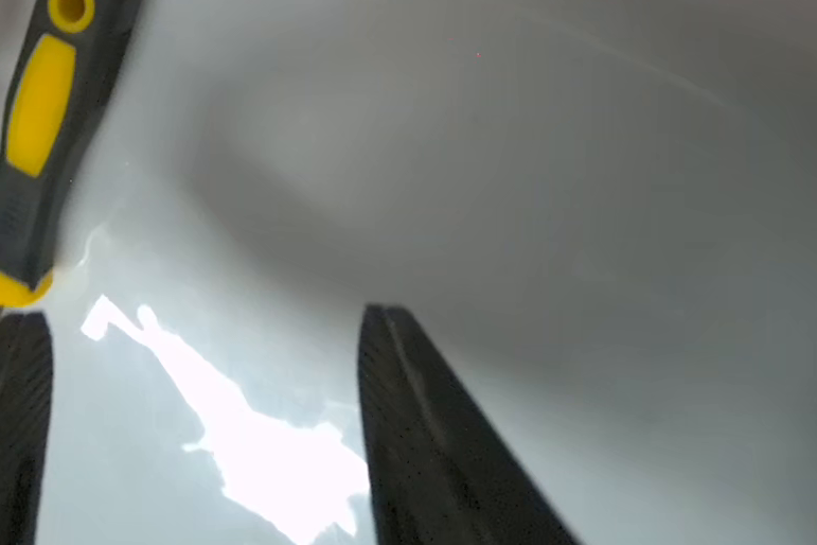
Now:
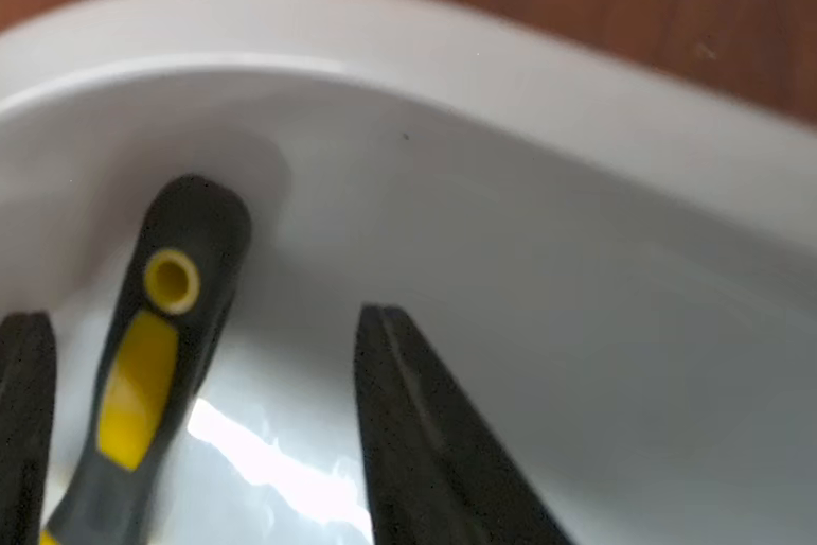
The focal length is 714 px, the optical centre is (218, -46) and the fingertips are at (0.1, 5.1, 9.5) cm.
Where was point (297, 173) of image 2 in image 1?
out of view
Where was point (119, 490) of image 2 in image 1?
[24, 197]
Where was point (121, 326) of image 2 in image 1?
[26, 53]
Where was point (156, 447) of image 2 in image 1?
[57, 157]
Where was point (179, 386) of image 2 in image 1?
[78, 103]
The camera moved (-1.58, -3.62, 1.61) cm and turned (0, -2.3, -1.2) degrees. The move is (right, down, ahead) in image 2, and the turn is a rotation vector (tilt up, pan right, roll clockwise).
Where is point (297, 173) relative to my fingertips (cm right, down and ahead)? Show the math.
Same point in image 1: out of view, so can't triangulate
Depth ≈ 10.9 cm
Right of the camera ≈ 1.2 cm
Down from the camera ≈ 3.1 cm
Offset = (right, down, depth) − fingertips = (1.2, 3.1, 10.9) − (0.1, 5.1, 9.5) = (1.1, -2.0, 1.4) cm
Between the fingers? no
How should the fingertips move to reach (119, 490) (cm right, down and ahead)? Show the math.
Same point in image 1: (24, 197)
Lens distortion: small
With the camera's turn undone = (24, 197) rotated by (0, 2.3, 1.2) degrees = (49, 191)
Shift in y = 191 − 490 = -299 px
Pixels from centre = 191 − (-46) = 237 px
Depth = (focal length × move down − pixels from centre × move ahead) ÷ shift = (714 × (-3.62) − 237 × 1.61) ÷ (-299) = (-2584.68 − 381.57) ÷ (-299) = -2966.25 ÷ (-299) = 9.9 cm
Right of the camera ≈ -1.4 cm
Down from the camera ≈ 6.9 cm
Offset = (right, down, depth) − fingertips = (-1.4, 6.9, 9.9) − (0.1, 5.1, 9.5) = (-1.5, 1.8, 0.4) cm
Between the fingers? no
